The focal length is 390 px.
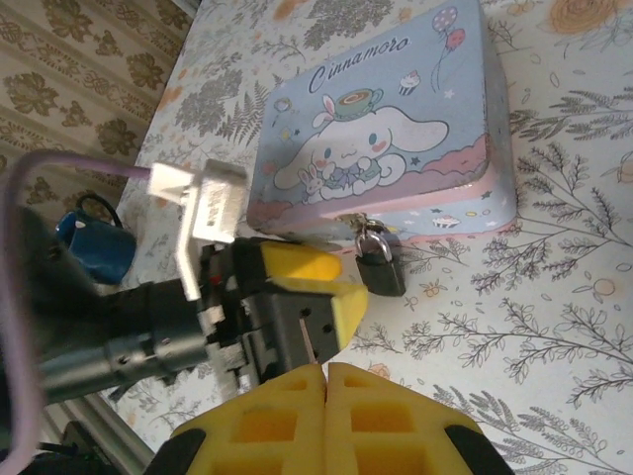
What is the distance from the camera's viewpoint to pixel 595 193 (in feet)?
0.72

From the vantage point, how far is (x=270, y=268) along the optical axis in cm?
27.8

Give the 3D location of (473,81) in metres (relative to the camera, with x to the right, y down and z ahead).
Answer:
(0.083, -0.084, 0.206)

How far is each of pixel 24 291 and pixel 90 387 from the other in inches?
3.41

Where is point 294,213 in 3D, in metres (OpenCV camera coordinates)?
(-0.017, -0.016, 0.262)

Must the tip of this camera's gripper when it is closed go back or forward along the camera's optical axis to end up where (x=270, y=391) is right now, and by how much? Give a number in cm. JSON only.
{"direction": "back", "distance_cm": 1.7}

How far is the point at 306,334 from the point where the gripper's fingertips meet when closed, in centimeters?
12.0

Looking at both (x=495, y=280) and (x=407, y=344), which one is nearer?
(x=495, y=280)

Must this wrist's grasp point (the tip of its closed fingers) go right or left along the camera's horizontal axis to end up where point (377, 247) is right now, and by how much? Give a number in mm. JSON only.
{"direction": "right", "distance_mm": 37}

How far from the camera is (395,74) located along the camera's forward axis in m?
0.24

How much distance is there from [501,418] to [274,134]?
0.799 feet

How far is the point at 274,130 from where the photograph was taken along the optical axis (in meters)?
0.30

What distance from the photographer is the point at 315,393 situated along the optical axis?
0.247 ft

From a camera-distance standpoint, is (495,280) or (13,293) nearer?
(13,293)

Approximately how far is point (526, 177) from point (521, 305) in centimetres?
8.2

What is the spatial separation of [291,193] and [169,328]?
117mm

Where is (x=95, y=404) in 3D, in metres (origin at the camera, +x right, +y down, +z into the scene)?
(-0.284, 0.212, 0.485)

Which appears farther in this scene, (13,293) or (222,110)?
(222,110)

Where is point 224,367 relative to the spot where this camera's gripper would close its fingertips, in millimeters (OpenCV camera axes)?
(-52, 34, 114)

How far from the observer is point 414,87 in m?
0.23

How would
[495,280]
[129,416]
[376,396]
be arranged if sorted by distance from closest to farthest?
1. [376,396]
2. [495,280]
3. [129,416]

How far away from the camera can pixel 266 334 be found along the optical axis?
20.8 centimetres

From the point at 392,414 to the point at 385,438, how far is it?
1.2 centimetres

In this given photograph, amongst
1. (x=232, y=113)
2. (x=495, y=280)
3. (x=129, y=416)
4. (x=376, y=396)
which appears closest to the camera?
(x=376, y=396)

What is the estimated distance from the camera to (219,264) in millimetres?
244

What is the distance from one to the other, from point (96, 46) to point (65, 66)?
0.220 ft

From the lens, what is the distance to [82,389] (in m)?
0.22
